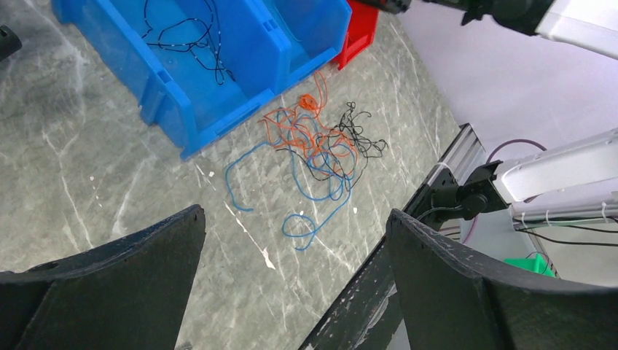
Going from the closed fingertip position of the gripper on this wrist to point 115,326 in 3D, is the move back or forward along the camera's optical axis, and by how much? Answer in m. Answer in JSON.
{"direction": "back", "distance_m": 0.069}

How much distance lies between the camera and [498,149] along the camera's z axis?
0.793m

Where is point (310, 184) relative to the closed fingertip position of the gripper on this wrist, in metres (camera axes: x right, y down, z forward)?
(0.010, -0.006, 0.338)

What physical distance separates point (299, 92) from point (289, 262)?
0.267 metres

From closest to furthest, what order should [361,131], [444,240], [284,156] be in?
[444,240]
[284,156]
[361,131]

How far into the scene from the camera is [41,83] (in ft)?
1.053

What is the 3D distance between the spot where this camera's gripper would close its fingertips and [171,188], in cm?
27.2

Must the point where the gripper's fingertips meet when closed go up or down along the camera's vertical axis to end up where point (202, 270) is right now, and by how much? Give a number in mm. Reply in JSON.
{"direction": "down", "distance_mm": 93}

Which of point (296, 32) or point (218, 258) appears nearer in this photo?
point (218, 258)

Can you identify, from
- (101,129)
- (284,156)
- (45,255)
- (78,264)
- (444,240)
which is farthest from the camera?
(284,156)

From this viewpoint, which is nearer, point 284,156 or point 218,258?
point 218,258

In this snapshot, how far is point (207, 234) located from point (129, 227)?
8.5cm

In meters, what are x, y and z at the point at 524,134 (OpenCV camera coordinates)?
(0.509, -0.100, 0.733)

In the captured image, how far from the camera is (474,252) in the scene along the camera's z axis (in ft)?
0.303

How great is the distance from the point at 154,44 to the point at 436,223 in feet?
1.885

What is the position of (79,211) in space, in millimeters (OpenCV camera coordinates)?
(-233, 35, 317)

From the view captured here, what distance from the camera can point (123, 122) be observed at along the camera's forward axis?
35.7 centimetres

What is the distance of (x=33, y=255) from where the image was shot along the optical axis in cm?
29.1

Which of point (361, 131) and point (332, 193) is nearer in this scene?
point (332, 193)

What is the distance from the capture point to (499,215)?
0.798m

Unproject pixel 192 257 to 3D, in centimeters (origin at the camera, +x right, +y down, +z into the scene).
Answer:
(-4.9, 3.4, 13.1)

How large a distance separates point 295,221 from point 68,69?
0.325 m

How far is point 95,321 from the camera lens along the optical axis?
0.238 feet

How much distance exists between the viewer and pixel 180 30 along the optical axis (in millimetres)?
413

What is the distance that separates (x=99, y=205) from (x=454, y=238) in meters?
0.634

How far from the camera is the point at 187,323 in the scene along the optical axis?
35.2 cm

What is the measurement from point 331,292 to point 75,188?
35.1 centimetres
